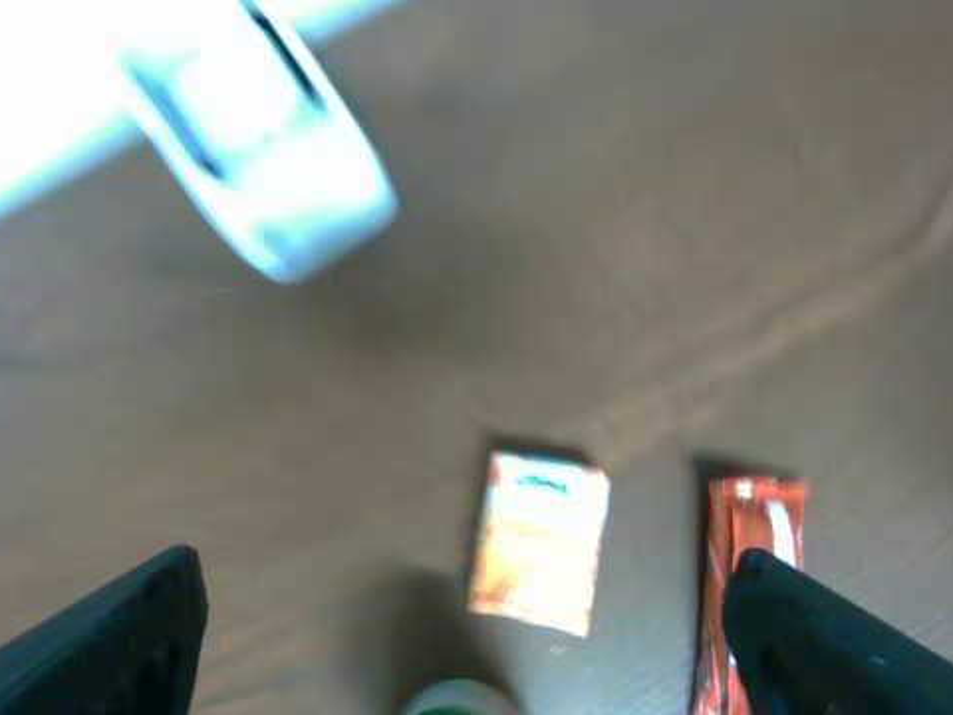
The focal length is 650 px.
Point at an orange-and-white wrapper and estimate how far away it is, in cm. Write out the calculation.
Position in the image: (537, 565)
Edges: (528, 622), (553, 457)
Size in pixels = sqrt((553 - 528)^2 + (622 - 457)^2) = 167 px
Actual size: about 7.3 cm
Distance = focal length * actual size / size in pixels = 650 * 7.3 / 167 = 28.4 cm
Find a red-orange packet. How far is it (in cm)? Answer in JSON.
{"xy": [757, 503], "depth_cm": 29.0}
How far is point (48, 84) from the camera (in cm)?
37.0
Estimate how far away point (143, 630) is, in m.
0.081
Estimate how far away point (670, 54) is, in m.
0.389
